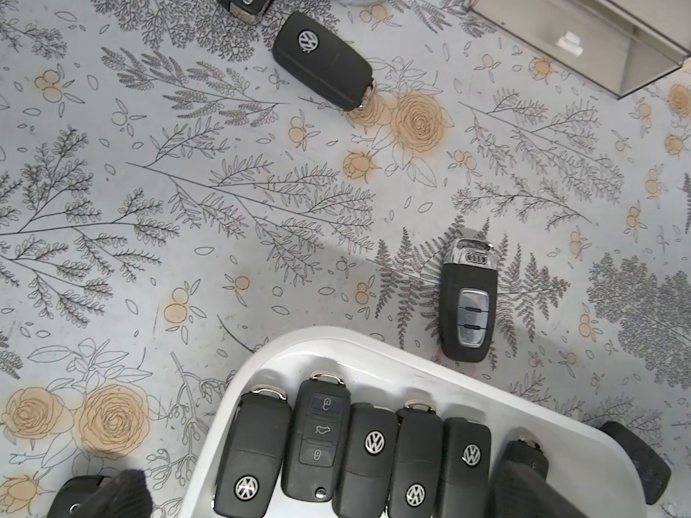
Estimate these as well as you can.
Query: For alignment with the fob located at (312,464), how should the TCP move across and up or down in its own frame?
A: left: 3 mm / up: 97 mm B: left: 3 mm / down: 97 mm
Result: B
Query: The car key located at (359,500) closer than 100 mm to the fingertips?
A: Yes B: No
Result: B
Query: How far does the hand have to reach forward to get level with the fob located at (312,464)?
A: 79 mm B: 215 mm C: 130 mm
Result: A
